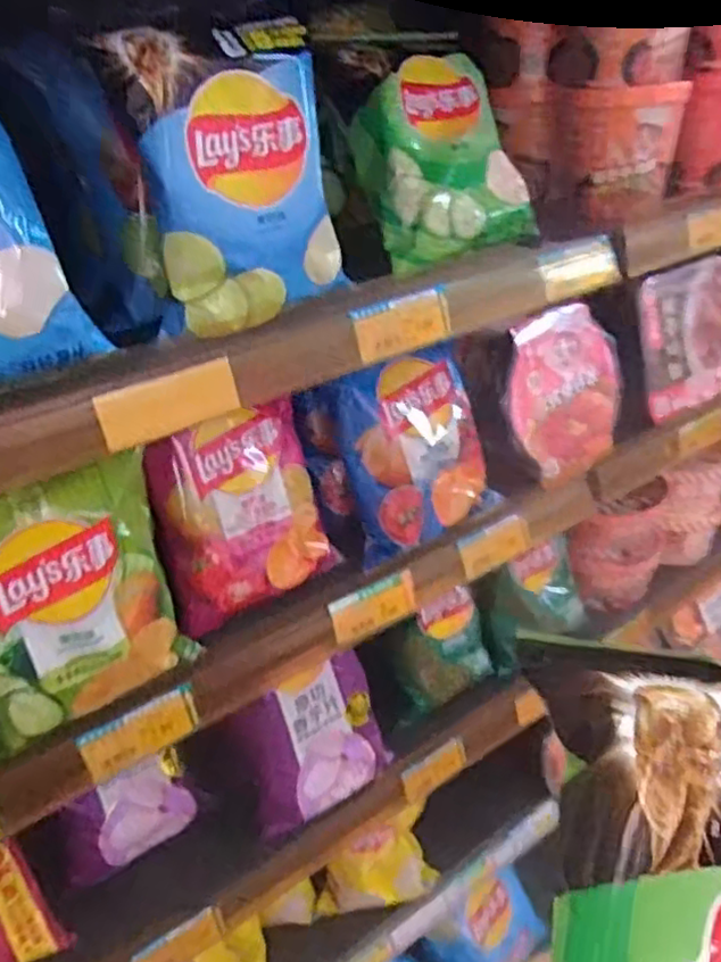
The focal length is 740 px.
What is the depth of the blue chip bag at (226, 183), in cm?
46.9
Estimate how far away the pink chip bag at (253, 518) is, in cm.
64.0
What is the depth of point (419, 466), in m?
0.665
